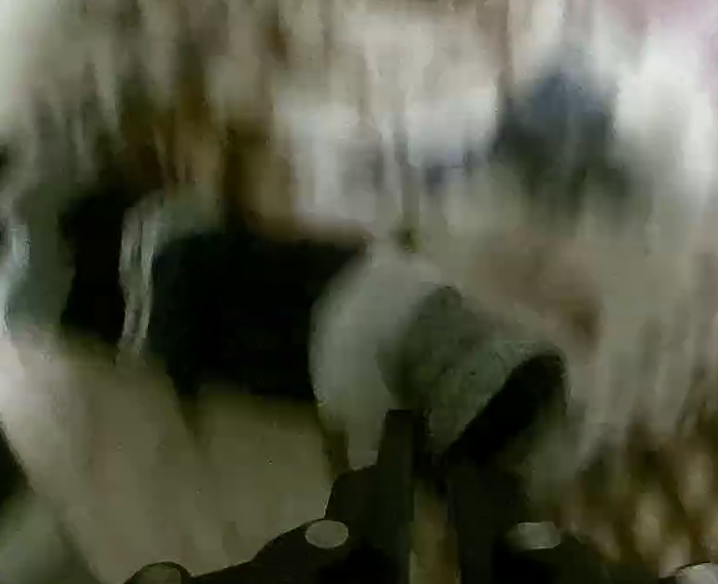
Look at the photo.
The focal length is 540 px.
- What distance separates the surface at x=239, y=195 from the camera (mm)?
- 243 mm
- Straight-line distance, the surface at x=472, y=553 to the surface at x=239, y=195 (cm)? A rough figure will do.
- 20 cm
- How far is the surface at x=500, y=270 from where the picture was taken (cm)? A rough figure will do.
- 21 cm
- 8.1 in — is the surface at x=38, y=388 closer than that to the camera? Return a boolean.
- false
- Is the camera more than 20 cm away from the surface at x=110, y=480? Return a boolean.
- true
